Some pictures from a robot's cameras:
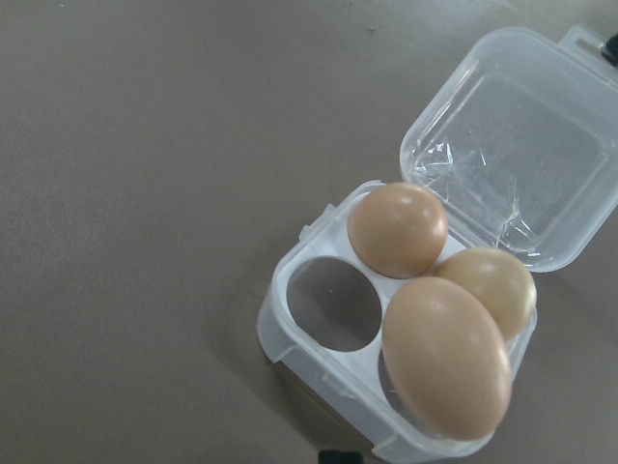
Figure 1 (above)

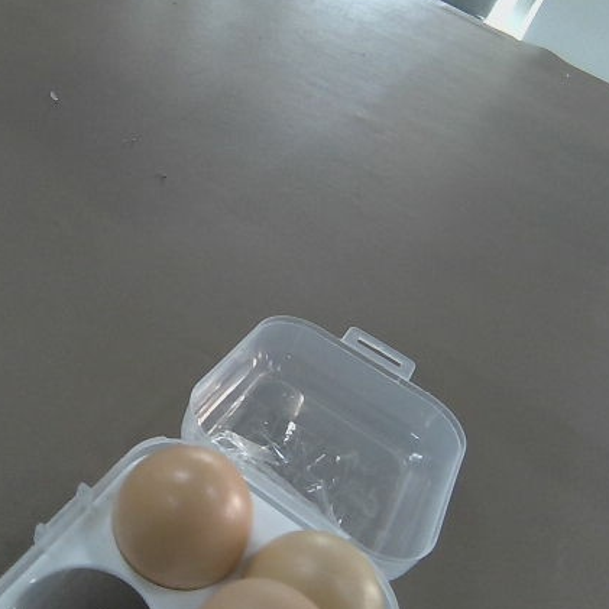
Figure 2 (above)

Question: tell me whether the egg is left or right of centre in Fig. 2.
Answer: left

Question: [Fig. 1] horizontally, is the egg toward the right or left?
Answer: right

